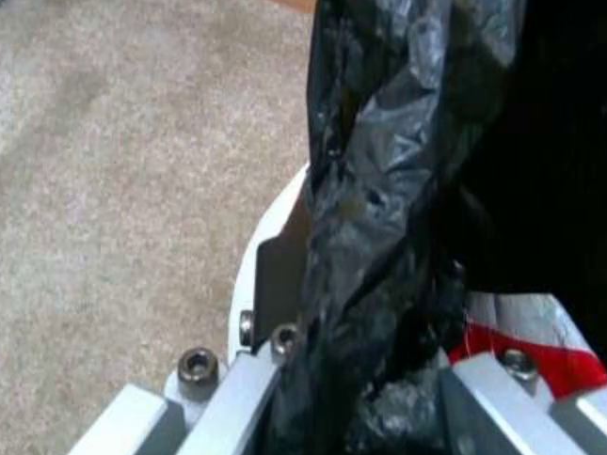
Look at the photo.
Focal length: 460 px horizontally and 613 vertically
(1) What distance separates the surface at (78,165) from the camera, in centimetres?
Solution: 46.5 centimetres, roughly.
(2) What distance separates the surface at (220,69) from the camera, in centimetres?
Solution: 55.7 centimetres, roughly.
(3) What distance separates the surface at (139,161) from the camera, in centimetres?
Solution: 47.6 centimetres, roughly.
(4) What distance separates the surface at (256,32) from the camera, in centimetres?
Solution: 59.6 centimetres, roughly.
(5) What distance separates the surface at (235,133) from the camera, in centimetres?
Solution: 50.9 centimetres, roughly.
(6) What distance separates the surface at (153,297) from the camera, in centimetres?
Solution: 40.6 centimetres, roughly.
